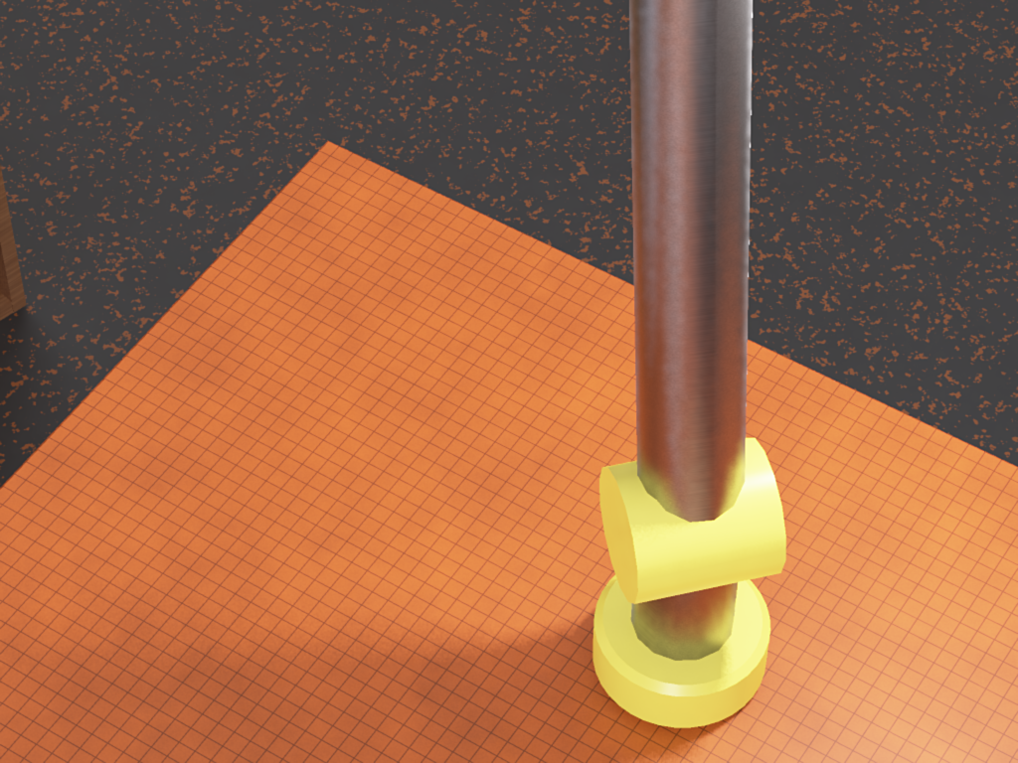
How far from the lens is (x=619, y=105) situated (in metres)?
2.686

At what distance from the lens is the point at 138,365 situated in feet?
5.108

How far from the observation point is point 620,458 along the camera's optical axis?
4.982 feet

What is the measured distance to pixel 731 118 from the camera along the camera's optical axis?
1182 mm

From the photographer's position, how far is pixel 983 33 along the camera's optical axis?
275.0cm

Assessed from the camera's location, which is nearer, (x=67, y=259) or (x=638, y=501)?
(x=638, y=501)

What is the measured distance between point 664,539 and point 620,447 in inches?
8.28

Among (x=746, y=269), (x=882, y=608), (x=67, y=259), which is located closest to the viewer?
(x=746, y=269)

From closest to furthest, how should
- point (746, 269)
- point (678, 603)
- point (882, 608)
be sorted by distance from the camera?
point (746, 269), point (678, 603), point (882, 608)

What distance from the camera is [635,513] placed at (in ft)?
4.318

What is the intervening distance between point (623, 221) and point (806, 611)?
116.6cm

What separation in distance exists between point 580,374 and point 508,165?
110.0 centimetres

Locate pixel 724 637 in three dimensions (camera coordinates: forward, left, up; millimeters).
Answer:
(1397, -103, -122)

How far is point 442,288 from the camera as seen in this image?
159.3 centimetres

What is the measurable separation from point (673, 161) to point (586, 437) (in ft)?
1.173

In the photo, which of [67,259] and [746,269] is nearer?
[746,269]

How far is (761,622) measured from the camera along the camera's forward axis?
4.628 ft

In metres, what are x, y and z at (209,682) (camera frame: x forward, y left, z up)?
(1.429, 0.147, -0.147)

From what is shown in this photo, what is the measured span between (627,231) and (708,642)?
122.4cm

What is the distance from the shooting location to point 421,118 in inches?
105.27

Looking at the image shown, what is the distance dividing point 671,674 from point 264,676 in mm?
201

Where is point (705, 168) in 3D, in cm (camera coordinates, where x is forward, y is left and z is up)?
(119.2, -8.0, 8.7)
